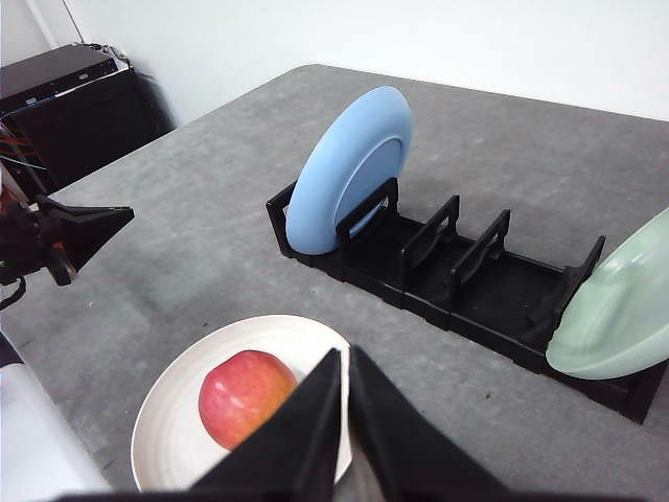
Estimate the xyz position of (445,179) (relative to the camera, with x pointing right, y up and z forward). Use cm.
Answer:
(14.2, 9.8, 65.8)

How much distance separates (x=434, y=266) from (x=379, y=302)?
0.237ft

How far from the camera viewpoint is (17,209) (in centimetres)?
44.1

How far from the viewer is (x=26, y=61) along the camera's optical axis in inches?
68.99

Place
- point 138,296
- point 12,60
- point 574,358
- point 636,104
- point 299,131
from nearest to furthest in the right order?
1. point 574,358
2. point 138,296
3. point 636,104
4. point 299,131
5. point 12,60

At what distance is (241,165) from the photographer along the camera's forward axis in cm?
78.4

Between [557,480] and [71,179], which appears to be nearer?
[557,480]

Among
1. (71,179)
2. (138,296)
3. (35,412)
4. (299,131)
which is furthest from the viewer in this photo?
(71,179)

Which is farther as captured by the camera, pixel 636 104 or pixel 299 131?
pixel 299 131

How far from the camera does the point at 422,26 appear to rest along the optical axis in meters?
0.865

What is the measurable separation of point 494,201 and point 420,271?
0.558ft

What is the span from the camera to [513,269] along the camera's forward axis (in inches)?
19.64

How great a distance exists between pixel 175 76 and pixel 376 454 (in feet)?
5.757

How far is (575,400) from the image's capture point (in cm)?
38.7

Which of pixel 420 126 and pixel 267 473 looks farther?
pixel 420 126

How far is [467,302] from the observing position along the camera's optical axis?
0.472 m

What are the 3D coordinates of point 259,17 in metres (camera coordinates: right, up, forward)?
(-0.203, 0.562, 1.149)

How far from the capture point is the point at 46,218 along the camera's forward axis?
0.456m

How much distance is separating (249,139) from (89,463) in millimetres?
590

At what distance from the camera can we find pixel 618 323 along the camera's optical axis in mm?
396

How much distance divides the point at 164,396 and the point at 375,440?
15.80 inches

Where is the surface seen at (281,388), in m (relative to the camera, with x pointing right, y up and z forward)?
(-0.046, -0.104, 0.354)

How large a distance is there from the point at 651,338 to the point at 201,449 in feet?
1.127
